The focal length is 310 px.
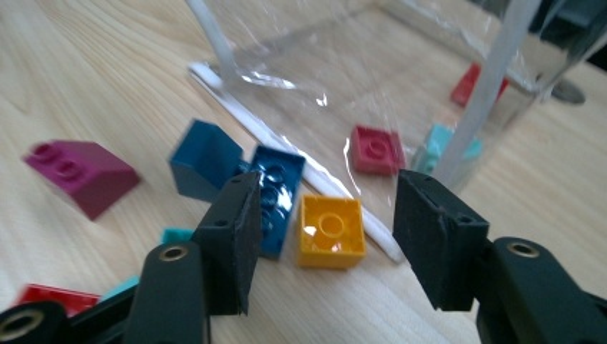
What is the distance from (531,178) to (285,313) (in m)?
0.205

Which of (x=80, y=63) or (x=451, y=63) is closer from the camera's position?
(x=80, y=63)

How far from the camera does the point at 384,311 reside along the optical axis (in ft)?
0.516

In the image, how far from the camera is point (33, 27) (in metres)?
0.240

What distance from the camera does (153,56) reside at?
0.242 m

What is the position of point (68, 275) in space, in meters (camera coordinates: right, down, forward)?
(-0.110, 0.048, 0.144)

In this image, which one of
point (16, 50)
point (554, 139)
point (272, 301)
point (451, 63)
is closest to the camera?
point (272, 301)

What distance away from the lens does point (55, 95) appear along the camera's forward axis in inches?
8.07

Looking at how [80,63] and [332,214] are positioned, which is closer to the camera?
[332,214]

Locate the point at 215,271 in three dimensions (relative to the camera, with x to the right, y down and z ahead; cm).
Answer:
(-2.0, 2.3, 7.1)

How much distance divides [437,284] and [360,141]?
14.1 centimetres

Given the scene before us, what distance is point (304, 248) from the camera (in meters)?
0.146

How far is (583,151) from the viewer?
25.8cm

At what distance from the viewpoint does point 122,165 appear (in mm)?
165

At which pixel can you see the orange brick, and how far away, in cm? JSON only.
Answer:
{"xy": [329, 231], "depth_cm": 16.0}

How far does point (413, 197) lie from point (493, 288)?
0.098 ft

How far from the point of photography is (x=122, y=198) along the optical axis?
17.0 cm
